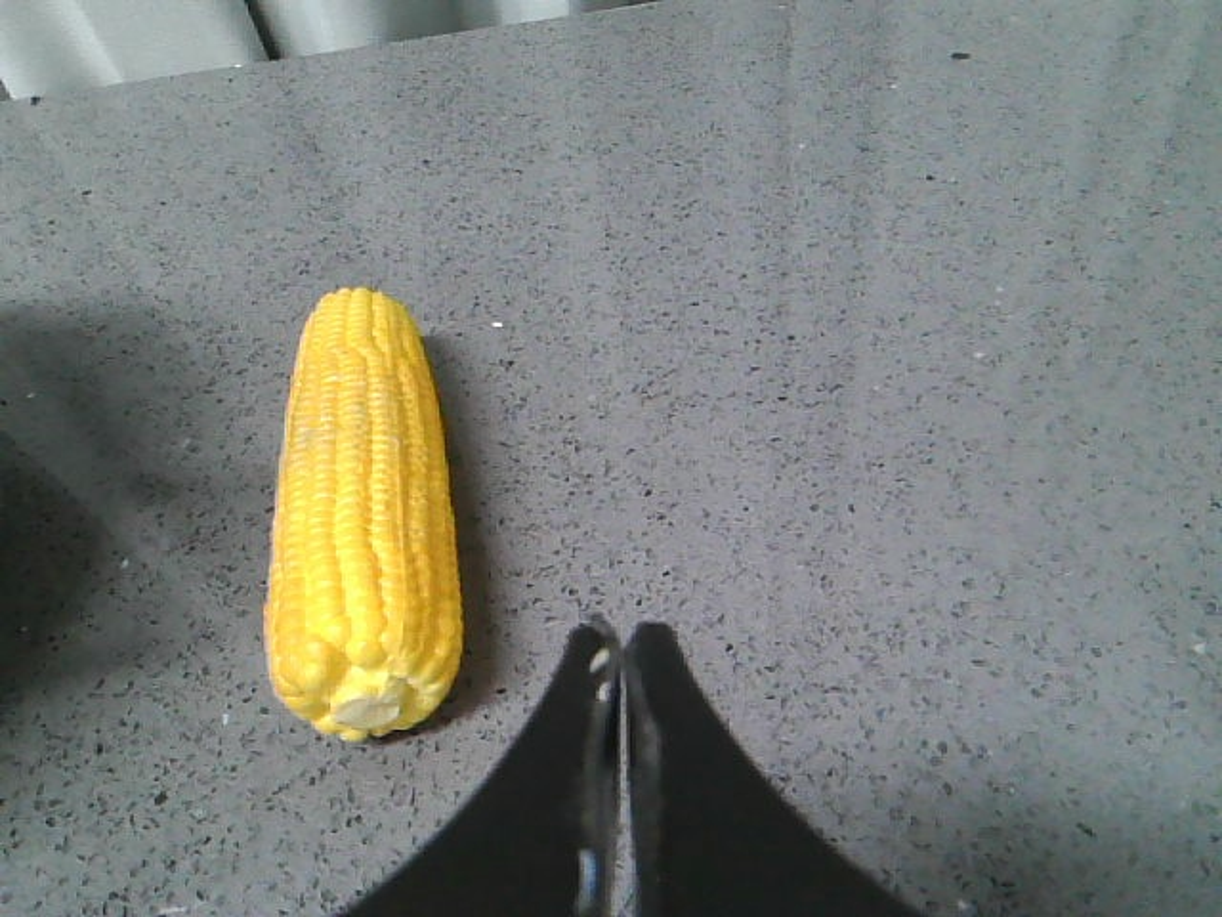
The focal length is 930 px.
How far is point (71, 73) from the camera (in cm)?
53.7
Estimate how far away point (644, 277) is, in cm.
37.7
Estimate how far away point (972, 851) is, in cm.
22.4
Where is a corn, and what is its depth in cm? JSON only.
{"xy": [363, 616], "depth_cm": 22.9}
